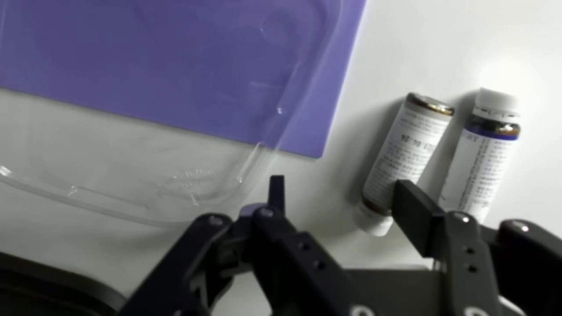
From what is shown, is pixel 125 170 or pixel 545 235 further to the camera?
pixel 125 170

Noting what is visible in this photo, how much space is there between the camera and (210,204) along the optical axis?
0.206 m

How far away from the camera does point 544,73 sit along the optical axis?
16.0 cm

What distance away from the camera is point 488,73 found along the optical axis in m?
0.162

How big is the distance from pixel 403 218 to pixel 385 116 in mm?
55

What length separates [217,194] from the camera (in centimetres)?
20.2

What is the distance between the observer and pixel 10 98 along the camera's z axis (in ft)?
0.624

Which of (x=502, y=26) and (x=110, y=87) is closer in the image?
(x=502, y=26)

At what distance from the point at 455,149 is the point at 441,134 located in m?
0.022

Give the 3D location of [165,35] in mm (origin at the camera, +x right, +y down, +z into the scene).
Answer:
(-61, -65, 168)

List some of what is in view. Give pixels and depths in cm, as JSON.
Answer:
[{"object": "mat", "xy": [316, 126], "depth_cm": 17.9}]

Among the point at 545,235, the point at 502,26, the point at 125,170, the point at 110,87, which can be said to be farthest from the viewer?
the point at 125,170

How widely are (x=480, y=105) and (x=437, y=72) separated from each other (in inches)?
1.05

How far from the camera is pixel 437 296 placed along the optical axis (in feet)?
0.281

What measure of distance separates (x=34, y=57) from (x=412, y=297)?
0.216 meters

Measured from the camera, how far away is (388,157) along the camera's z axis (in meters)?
0.167

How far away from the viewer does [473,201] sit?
0.158m

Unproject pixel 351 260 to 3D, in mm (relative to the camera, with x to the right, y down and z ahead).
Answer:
(45, 66, 211)
